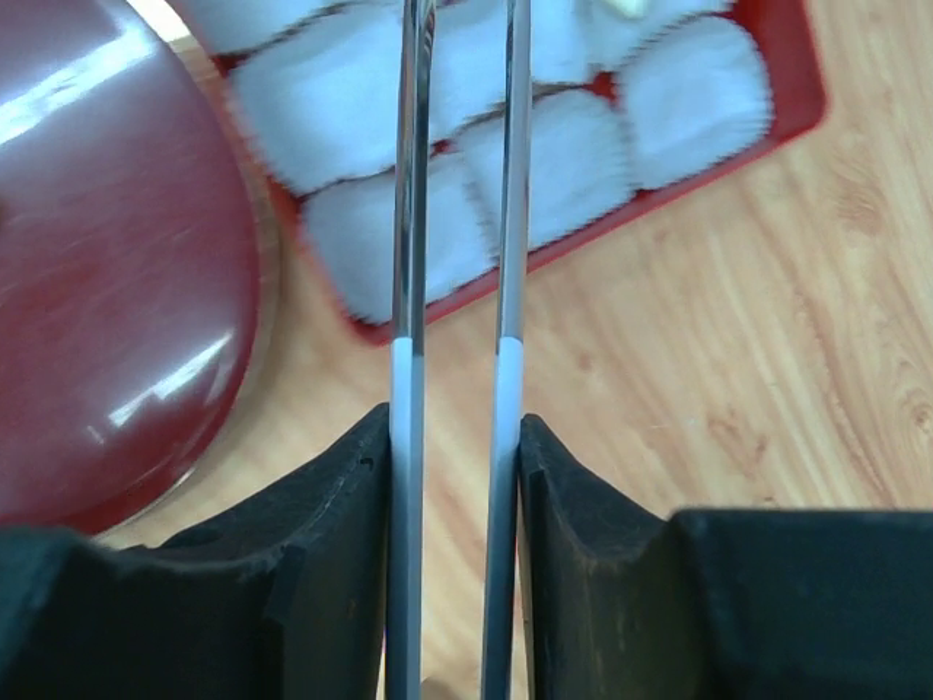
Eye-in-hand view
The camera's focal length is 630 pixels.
> Ignoring left-right and up-down, how far ahead of the fingers along the approach axis is the red lid located at (64, 328)?
11.5 cm.
> Should the end effector go left or right so it's aligned with the red lid located at (64, 328)?
Left.
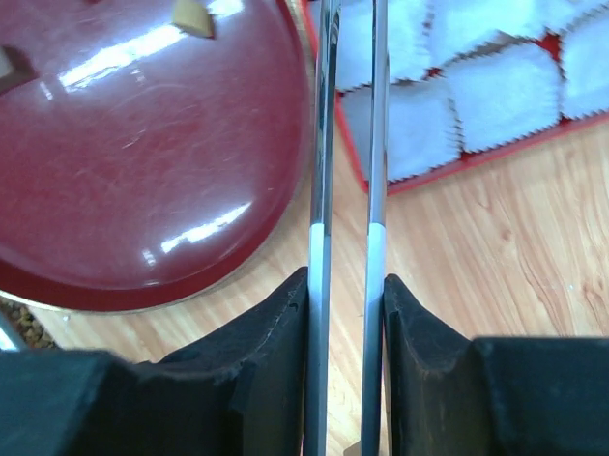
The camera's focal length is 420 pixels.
> Ignoring left-right and up-down, how far ahead of the fingers along the approach axis is the round dark red plate located at (133, 159)?
14.7 cm.
> Should the end effector go left or right so it's aligned with the round dark red plate located at (133, 159)?
Left.
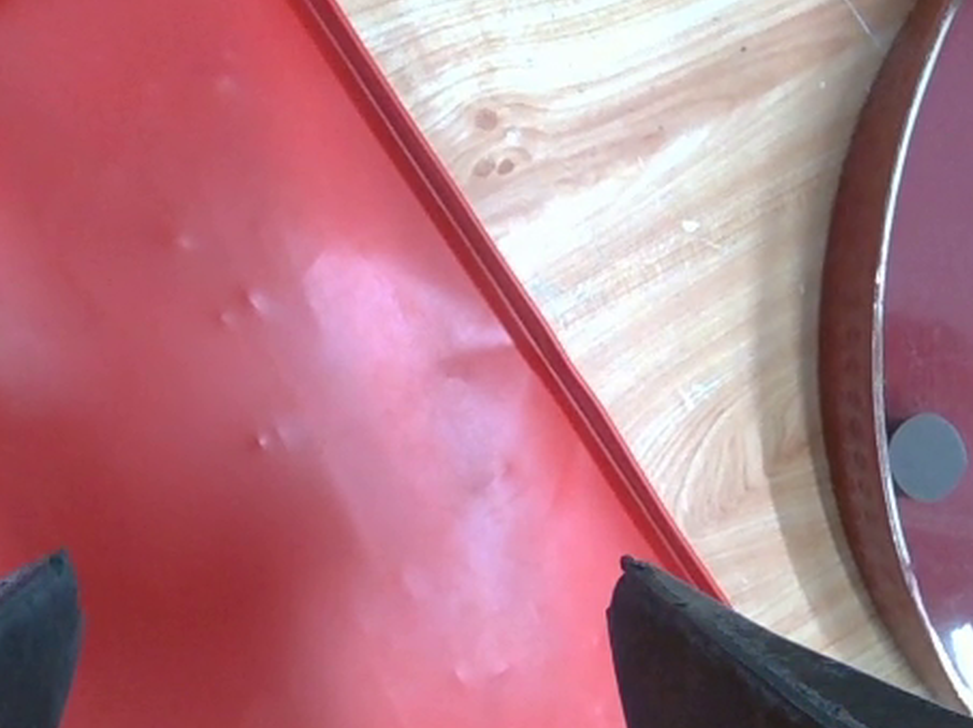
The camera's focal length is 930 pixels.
> Ignoring left-right and up-down, how far ahead of the fingers along the approach axis is the red tray located at (59, 286)?
6.7 cm.
> Should the end effector go left or right so it's aligned with the red tray located at (59, 286)?
Left.
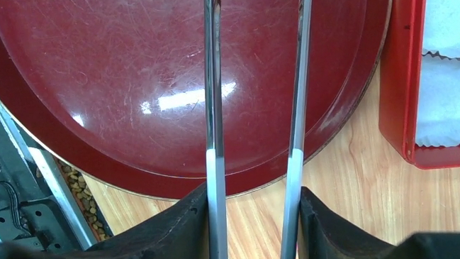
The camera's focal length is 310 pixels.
> Ignoring left-right and up-down, how far ahead of the fingers along the approach axis is the round dark red plate located at (87, 52)?
13.0 cm.
> Should the end effector go left or right so it's aligned with the round dark red plate located at (87, 52)?
Left.
